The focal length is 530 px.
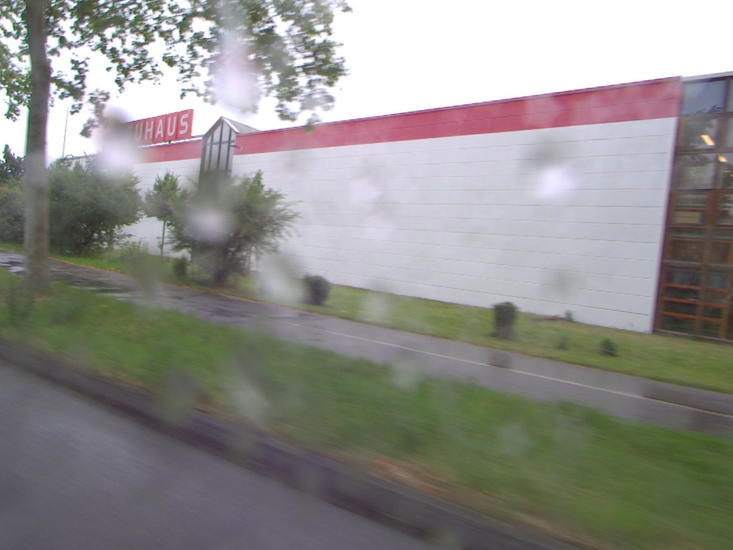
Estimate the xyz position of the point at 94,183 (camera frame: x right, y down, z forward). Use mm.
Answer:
(-11563, -3720, 22036)

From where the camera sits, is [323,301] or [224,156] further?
[224,156]

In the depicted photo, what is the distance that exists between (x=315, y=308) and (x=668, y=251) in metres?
13.2

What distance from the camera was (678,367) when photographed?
1156cm

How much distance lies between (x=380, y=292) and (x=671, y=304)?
40.8ft

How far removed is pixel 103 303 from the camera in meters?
10.2

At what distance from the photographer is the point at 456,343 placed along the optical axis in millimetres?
11598

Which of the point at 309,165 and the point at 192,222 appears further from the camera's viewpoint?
the point at 309,165

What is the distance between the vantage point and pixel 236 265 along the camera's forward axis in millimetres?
17872

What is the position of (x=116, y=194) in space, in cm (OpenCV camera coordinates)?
(-1065, -327, 2217)

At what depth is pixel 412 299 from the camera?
81.5 ft

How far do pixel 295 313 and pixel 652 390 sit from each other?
800 centimetres

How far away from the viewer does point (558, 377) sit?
9150mm

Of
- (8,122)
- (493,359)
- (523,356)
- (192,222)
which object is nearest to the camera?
(493,359)

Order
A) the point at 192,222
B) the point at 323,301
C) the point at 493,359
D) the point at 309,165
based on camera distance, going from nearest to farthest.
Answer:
the point at 493,359 → the point at 323,301 → the point at 192,222 → the point at 309,165

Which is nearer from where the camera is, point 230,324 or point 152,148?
point 230,324

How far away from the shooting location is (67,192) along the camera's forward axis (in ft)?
69.5

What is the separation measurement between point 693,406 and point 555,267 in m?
14.2

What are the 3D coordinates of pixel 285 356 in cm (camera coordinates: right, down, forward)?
(-119, 115, 777)

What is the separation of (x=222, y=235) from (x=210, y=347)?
31.4 feet

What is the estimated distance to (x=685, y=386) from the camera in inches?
381

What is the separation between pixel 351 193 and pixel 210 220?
40.9 ft

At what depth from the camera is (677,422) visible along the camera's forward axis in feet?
20.5
